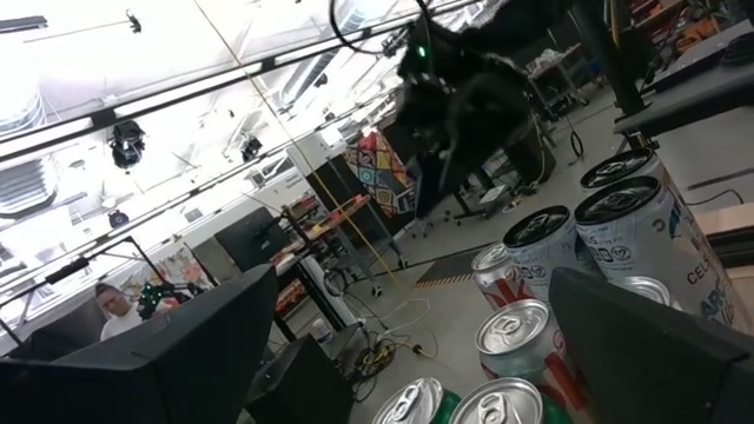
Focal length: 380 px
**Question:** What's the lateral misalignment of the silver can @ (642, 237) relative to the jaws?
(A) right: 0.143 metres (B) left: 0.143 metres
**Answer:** (A)

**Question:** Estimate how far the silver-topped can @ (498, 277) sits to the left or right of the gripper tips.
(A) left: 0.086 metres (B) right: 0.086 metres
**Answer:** (B)

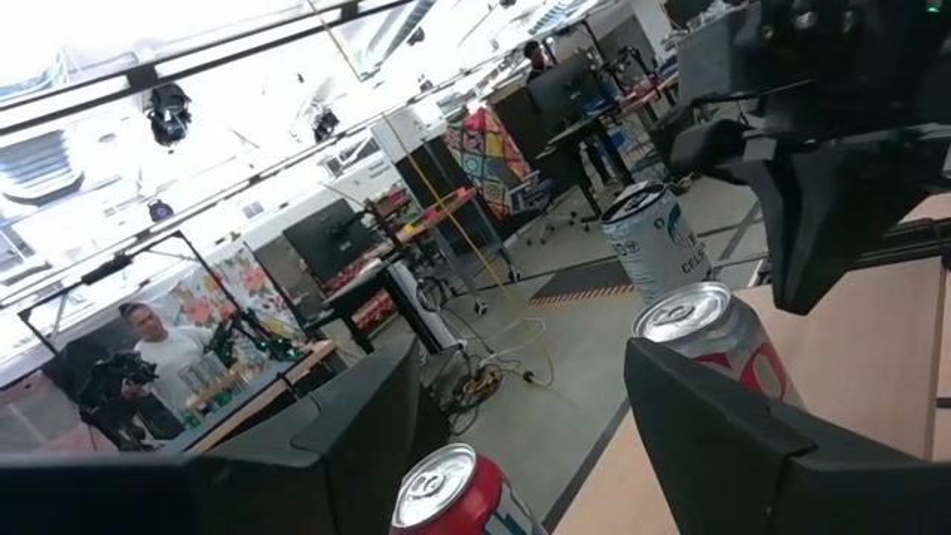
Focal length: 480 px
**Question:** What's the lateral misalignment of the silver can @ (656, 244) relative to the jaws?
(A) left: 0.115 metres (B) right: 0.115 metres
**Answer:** (B)

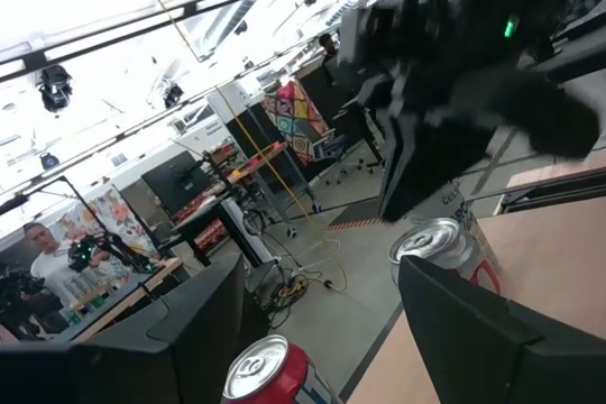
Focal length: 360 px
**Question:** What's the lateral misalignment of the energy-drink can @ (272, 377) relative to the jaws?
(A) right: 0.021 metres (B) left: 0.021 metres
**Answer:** (B)

